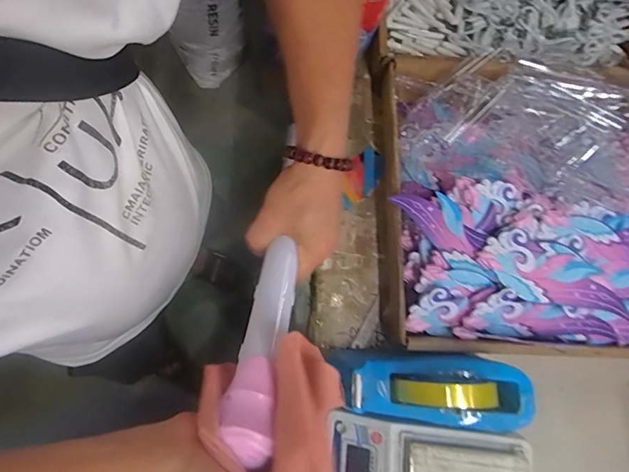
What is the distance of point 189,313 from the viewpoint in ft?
3.865

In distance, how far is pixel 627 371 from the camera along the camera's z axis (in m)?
0.605

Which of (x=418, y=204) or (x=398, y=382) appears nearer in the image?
(x=398, y=382)

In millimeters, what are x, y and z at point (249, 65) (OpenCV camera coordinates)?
(-215, -548, 1308)

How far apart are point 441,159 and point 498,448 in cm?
34.5

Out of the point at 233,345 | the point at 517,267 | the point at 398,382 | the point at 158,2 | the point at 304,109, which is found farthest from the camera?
the point at 233,345

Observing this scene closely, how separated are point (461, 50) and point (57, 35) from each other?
59.4cm

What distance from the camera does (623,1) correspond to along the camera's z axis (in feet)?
2.217

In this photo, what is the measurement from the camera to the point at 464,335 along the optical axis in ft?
1.728

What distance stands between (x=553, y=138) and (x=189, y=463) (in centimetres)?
55.1

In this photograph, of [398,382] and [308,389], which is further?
[398,382]

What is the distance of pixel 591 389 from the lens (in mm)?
598

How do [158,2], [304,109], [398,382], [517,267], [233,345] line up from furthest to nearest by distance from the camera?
1. [233,345]
2. [517,267]
3. [398,382]
4. [304,109]
5. [158,2]

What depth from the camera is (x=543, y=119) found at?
56.8 cm

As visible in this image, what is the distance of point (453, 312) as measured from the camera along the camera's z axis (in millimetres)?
530

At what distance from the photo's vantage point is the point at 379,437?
1.592 feet

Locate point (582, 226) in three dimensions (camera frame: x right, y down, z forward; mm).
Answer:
(316, -13, 554)

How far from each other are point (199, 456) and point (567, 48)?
0.683 m

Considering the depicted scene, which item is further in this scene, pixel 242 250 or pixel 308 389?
pixel 242 250

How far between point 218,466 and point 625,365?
567 millimetres

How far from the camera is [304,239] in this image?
13.48 inches

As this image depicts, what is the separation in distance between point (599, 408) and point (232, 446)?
536 millimetres

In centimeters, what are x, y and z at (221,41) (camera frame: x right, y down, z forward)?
(-28.7, -58.8, 121.5)
